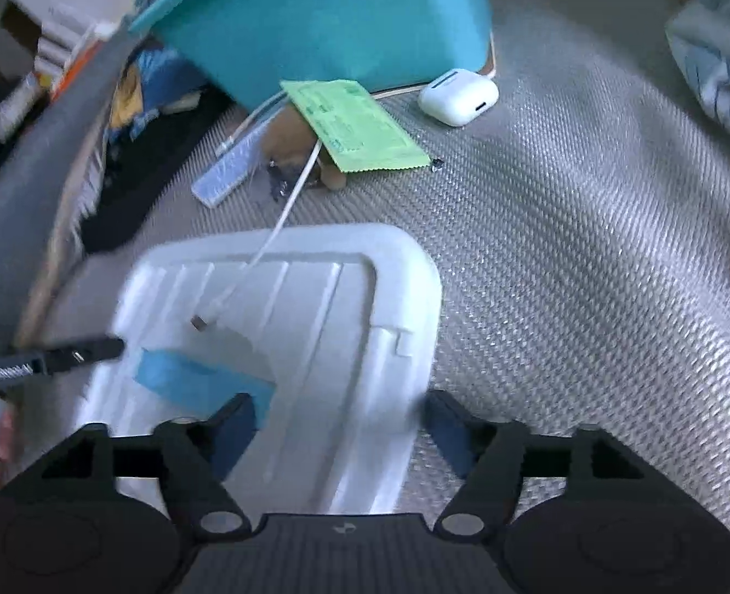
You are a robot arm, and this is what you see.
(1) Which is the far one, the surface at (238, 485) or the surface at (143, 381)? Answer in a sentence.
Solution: The surface at (143, 381) sits farther back.
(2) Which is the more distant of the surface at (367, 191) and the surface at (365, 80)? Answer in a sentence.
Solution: I think the surface at (365, 80).
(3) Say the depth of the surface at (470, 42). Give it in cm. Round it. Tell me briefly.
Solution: Approximately 22 cm.
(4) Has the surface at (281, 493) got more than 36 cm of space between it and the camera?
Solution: nope
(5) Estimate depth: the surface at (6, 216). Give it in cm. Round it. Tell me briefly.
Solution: Roughly 33 cm.
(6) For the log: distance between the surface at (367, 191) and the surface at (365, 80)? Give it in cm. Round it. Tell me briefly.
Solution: approx 10 cm
